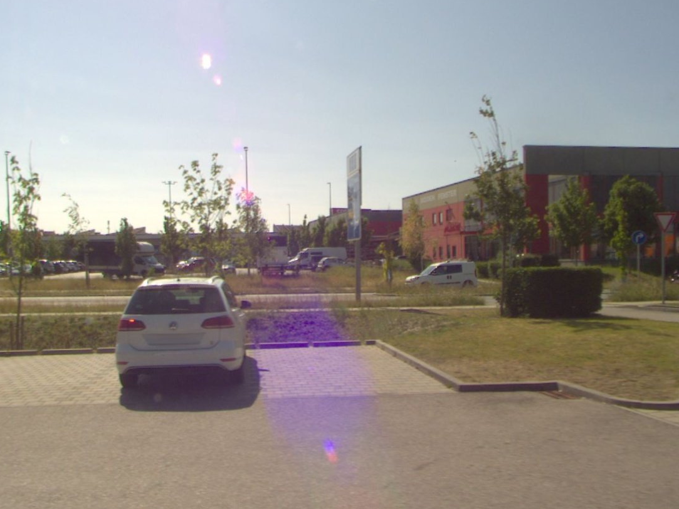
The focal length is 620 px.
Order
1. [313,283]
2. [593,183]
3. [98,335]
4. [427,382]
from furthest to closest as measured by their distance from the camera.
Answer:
[593,183]
[313,283]
[98,335]
[427,382]

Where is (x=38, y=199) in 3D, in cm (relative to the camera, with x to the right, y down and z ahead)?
(-829, -146, 1628)

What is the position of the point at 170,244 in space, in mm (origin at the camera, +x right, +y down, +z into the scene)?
(-18222, -1069, 64857)

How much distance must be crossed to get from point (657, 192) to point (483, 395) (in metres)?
53.3

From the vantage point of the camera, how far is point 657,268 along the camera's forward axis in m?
56.5

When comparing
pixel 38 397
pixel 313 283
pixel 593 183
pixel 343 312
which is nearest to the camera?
pixel 38 397

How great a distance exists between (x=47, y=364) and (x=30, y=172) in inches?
294

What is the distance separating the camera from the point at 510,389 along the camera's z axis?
7.96 m

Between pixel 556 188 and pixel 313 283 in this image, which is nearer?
pixel 313 283

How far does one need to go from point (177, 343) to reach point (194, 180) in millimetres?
9289

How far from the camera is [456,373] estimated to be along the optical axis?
358 inches

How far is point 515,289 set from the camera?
18827 millimetres

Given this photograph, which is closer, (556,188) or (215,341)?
(215,341)

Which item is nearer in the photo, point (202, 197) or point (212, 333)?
point (212, 333)

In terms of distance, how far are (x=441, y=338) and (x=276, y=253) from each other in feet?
110

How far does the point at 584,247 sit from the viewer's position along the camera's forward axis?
205 feet

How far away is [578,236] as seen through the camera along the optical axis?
51.8 m

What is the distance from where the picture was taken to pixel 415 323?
17342 millimetres

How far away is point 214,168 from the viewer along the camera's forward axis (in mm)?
16775

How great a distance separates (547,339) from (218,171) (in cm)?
934

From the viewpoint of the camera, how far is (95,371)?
32.0ft

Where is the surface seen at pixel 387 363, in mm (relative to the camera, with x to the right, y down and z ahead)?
(779, 1766, 10403)

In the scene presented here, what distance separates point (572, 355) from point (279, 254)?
42.7 metres
